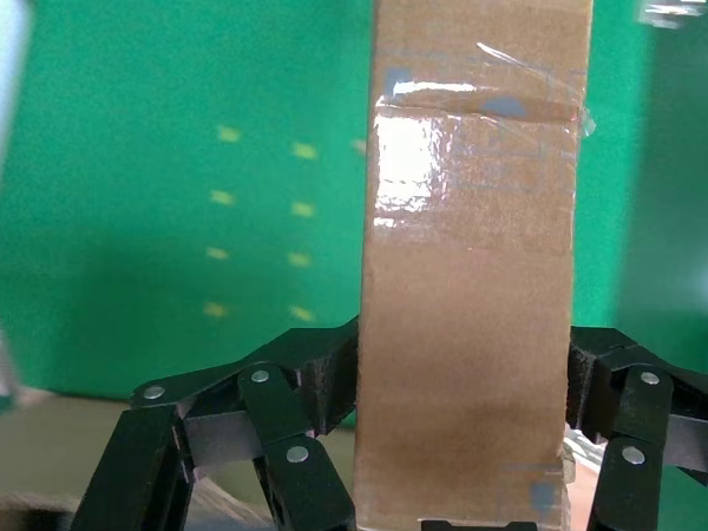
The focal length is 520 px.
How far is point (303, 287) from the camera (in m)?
0.485
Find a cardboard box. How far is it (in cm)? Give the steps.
Location: (491, 359)
Edge pixels: (365, 259), (571, 269)
Apparent span = √((571 − 365)² + (269 − 259)²) = 206 px
True span ≈ 4.9 cm
Depth = focal length × true span ÷ apparent span = 520 × 4.9 ÷ 206 = 12.4 cm
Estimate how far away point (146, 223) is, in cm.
46.3
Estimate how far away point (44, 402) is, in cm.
42.3
